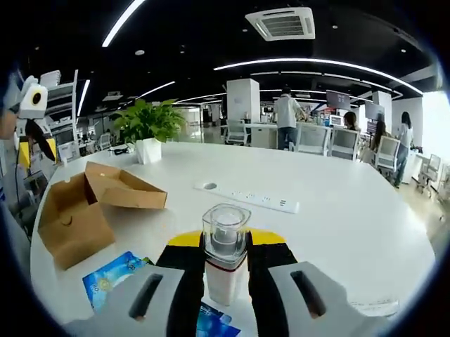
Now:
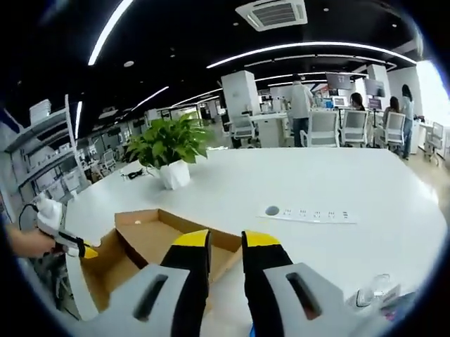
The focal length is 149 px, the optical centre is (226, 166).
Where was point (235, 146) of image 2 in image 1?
hidden
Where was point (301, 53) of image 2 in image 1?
[307, 69]
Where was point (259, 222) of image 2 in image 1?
[193, 191]
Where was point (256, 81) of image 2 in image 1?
[261, 91]
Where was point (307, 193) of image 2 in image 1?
[253, 179]
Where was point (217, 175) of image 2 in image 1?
[184, 159]
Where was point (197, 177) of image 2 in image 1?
[168, 158]
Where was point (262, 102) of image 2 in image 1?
[263, 113]
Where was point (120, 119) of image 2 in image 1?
[123, 105]
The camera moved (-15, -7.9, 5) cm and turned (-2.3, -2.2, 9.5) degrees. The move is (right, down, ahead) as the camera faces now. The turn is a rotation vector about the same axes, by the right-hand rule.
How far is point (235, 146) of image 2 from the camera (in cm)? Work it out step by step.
Match in image 1: hidden, so can't triangulate
Estimated depth ≈ 376.5 cm
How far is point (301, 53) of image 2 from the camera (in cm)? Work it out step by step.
Match in image 1: (307, 69)
Lens distortion: too large to triangulate
Estimated depth ≈ 314.9 cm
